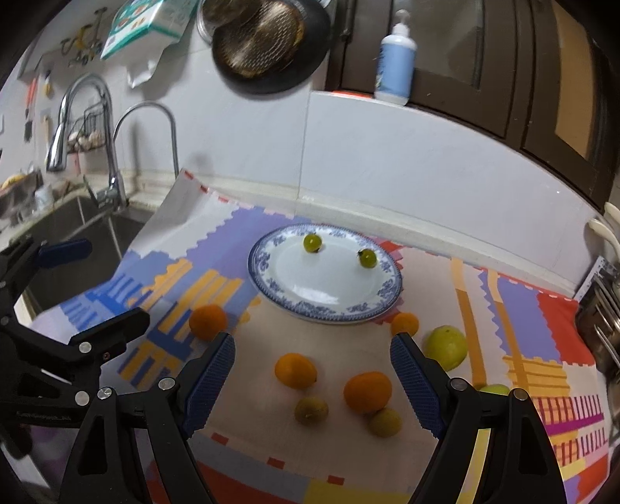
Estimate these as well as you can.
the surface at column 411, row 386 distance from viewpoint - 0.081m
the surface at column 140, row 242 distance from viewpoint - 0.355m
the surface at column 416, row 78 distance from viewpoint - 0.322m
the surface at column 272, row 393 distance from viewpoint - 0.187m
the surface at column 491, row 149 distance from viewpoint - 0.287m
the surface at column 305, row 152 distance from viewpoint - 0.401m
